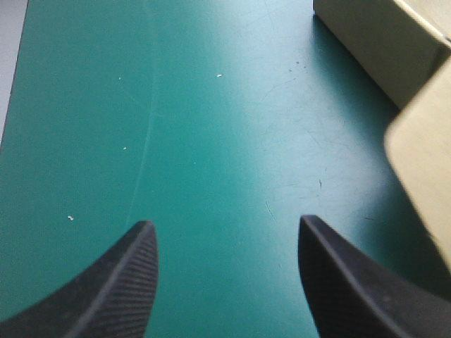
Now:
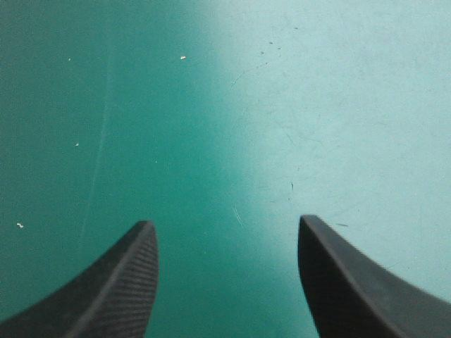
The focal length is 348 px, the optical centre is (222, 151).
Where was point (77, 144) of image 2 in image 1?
[124, 148]
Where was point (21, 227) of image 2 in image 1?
[71, 219]
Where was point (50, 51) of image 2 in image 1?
[103, 72]
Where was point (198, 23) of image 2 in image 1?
[233, 47]
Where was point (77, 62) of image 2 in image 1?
[126, 81]
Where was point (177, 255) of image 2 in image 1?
[213, 245]
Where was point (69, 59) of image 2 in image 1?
[120, 78]
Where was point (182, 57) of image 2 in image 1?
[218, 75]
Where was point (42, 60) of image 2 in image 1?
[96, 80]
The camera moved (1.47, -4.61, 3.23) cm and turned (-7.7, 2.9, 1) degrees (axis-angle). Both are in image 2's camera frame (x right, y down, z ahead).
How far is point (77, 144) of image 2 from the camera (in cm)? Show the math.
Same point in image 1: (124, 148)
Lens distortion: small
With the camera's turn undone = (124, 148) rotated by (7.7, -2.9, -1) degrees = (103, 102)
Parallax in y = 102 - 144 = -42 px
Pixels from centre = 102 - 151 = -49 px
Depth = (focal length * move down - pixels from centre * move ahead) / parallax = (348 * (-4.61) - (-49) * 3.23) / (-42) = (-1604.28 - (-158.27)) / (-42) = -1446.01 / (-42) = 34.4 cm
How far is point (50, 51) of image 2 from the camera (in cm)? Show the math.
Same point in image 1: (103, 72)
Lens distortion: small
With the camera's turn undone = (103, 72) rotated by (7.7, -2.9, -1) degrees = (76, 21)
Parallax in y = 21 - 51 = -30 px
Pixels from centre = 21 - 151 = -130 px
Depth = (focal length * move down - pixels from centre * move ahead) / parallax = (348 * (-4.61) - (-130) * 3.23) / (-30) = (-1604.28 - (-419.9)) / (-30) = -1184.38 / (-30) = 39.5 cm
